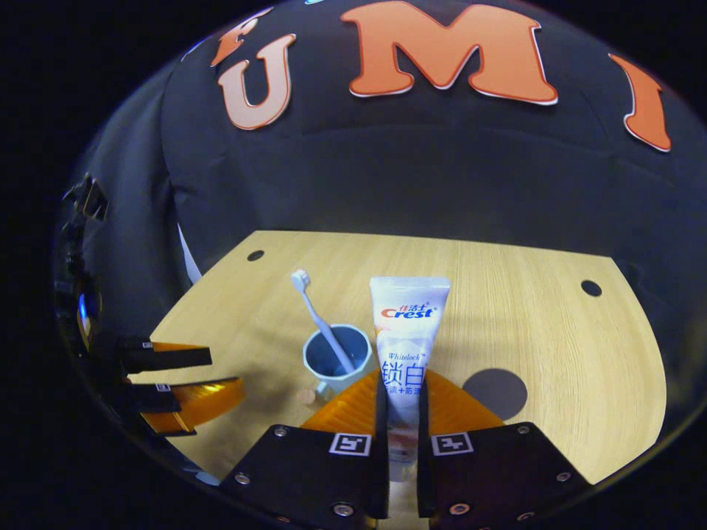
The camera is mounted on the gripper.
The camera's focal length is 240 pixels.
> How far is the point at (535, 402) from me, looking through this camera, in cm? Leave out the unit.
19.4
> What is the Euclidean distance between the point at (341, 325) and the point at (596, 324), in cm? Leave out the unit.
45.4
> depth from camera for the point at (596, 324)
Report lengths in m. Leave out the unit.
0.241
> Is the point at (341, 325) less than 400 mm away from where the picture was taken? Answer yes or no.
Yes
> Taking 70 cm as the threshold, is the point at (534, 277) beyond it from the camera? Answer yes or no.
No
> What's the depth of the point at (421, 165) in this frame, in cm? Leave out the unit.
42.3
